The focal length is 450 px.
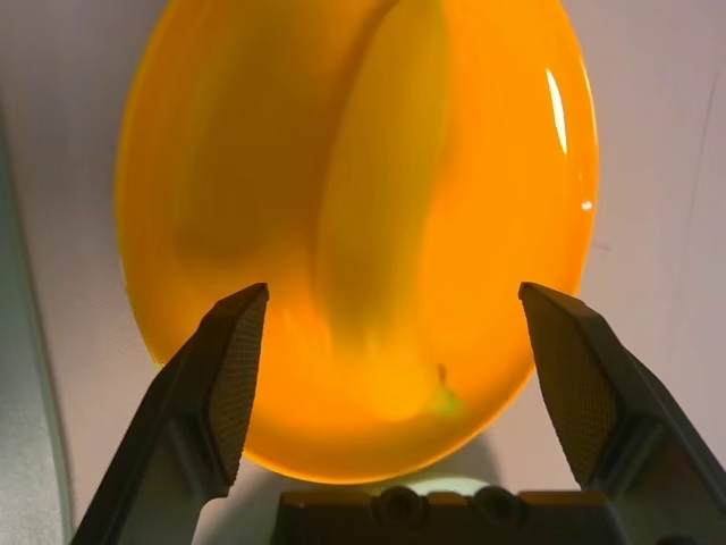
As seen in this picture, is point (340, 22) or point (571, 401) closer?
point (571, 401)

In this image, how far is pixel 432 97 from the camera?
16.6 centimetres

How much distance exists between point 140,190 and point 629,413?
0.12 meters

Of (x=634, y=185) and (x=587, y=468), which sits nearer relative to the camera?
(x=587, y=468)

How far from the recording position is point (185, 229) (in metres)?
0.13

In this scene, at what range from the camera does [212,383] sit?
0.08 metres

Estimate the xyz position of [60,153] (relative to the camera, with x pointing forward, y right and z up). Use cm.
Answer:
(11.7, -7.9, 3.1)

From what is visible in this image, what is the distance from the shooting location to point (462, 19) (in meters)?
0.16

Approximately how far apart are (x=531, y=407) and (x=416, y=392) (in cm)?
8.8

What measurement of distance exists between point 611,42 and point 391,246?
155 mm

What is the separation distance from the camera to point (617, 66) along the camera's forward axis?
0.718 ft

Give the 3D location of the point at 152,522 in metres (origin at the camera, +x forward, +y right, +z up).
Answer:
(0.070, -0.032, -0.040)

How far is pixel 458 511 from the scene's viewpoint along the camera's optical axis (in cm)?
6.2

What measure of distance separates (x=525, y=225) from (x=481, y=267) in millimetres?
29

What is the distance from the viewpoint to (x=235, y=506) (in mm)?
172

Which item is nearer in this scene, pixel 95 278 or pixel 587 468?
pixel 587 468

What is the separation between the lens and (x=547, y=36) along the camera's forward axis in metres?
0.18

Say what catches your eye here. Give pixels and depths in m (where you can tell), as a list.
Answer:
- banana [381,192]
- yellow plate [226,147]: 0.131 m
